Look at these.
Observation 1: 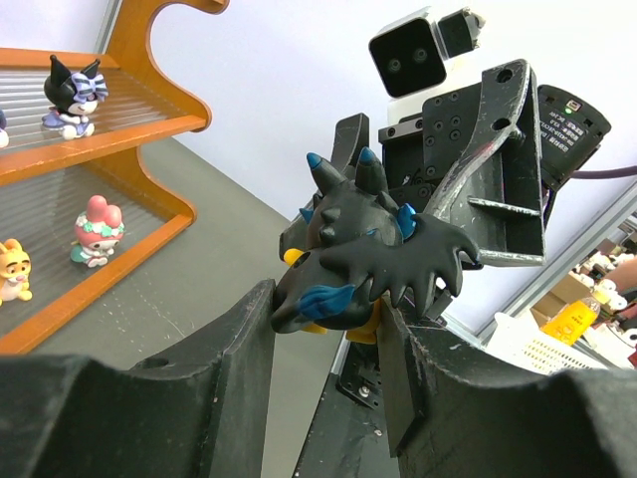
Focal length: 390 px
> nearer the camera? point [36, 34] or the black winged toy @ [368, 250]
the black winged toy @ [368, 250]
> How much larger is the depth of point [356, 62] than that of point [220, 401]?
25.7 inches
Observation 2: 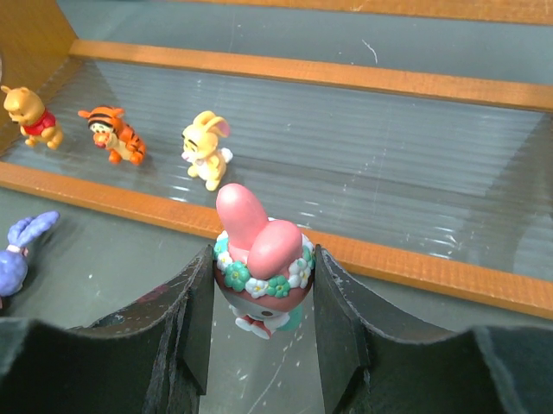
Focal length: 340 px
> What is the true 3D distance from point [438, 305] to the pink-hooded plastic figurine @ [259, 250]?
5.7 inches
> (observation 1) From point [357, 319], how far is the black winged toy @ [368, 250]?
0.8 inches
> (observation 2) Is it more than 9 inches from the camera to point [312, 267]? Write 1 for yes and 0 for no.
0
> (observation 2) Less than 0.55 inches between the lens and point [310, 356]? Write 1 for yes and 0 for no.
0
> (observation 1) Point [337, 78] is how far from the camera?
29.1 inches
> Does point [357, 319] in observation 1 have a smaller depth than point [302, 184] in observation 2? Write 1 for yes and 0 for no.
1
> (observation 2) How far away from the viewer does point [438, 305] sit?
8.2 inches
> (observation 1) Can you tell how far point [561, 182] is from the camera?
10.1 inches
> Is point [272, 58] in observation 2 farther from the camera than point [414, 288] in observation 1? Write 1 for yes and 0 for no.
1
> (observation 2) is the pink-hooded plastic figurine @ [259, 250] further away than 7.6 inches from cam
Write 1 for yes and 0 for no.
0
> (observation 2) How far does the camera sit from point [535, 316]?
7.8 inches
